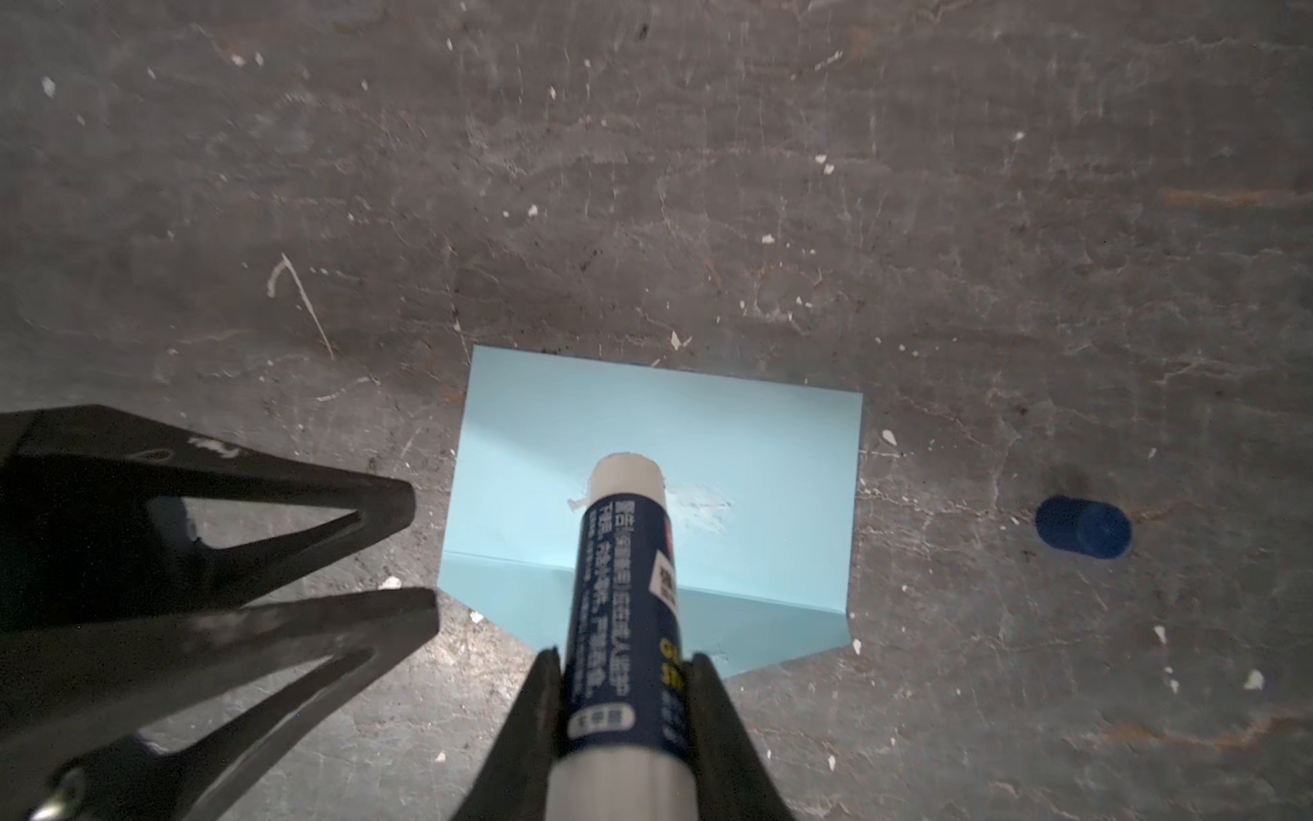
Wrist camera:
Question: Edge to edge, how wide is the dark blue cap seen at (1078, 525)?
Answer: About 2.4 cm, judging by the image.

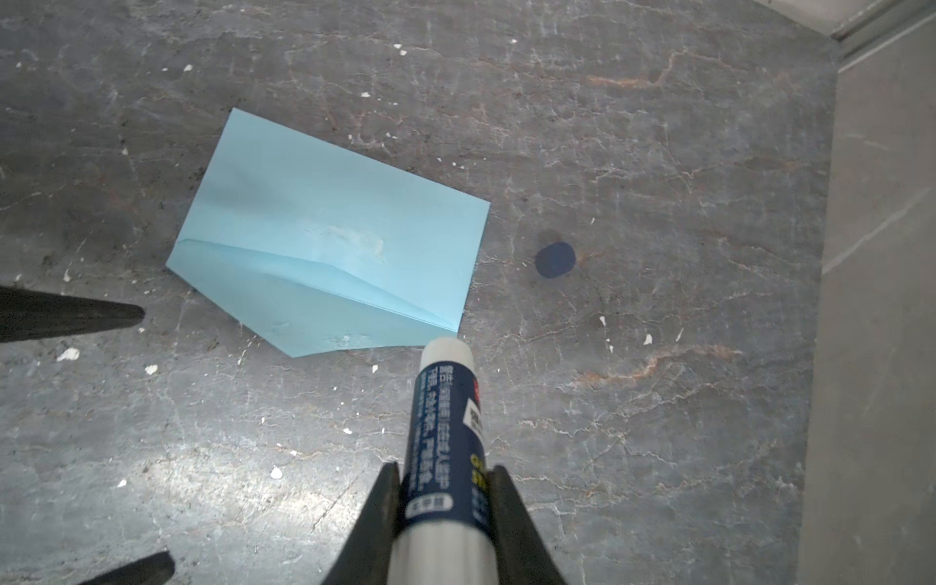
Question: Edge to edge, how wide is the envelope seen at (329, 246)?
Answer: About 22.0 cm, judging by the image.

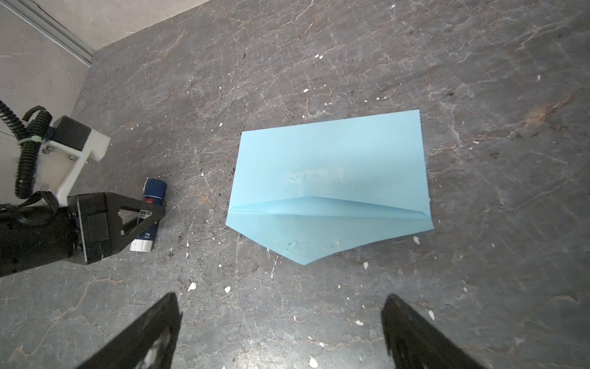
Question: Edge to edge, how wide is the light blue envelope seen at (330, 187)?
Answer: About 14.9 cm, judging by the image.

